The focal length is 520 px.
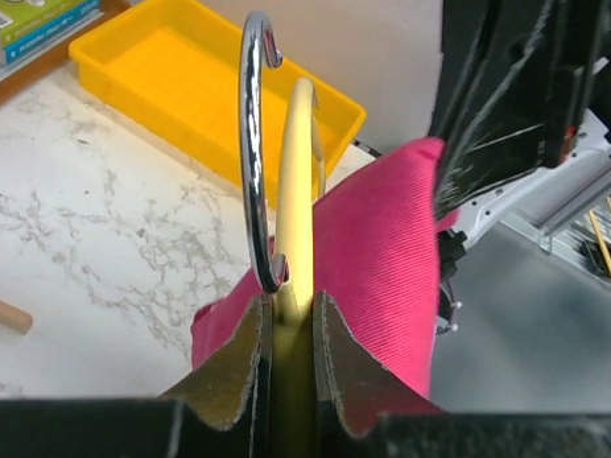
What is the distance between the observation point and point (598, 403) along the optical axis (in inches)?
29.20

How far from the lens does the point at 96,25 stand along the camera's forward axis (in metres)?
0.774

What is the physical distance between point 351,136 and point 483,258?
0.287 m

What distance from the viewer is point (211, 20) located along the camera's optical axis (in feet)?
2.693

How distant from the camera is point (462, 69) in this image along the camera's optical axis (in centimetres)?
24.0

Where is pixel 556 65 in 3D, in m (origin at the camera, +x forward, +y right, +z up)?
(0.240, 0.116, 0.076)

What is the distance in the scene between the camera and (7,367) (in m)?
0.477

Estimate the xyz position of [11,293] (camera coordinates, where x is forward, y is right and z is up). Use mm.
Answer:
(518, -299, -66)

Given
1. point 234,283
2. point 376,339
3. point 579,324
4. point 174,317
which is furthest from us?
point 579,324

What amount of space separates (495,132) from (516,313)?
1.996 ft

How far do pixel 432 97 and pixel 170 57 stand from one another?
42.0 cm

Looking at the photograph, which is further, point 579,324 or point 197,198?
point 579,324

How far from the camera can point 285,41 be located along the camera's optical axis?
2.813ft

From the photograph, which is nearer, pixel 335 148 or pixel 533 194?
pixel 335 148

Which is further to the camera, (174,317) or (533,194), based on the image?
(533,194)

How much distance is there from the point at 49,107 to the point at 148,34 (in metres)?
0.223

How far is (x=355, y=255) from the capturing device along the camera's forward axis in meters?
0.216

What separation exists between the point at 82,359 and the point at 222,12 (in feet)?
1.994

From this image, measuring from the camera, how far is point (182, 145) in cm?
70.7

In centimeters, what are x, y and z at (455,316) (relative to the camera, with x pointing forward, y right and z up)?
(72.9, 21.3, -12.3)

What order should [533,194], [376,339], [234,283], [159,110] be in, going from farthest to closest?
[533,194] → [159,110] → [234,283] → [376,339]

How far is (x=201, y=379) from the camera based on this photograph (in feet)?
0.284

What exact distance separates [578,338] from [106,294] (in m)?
0.698
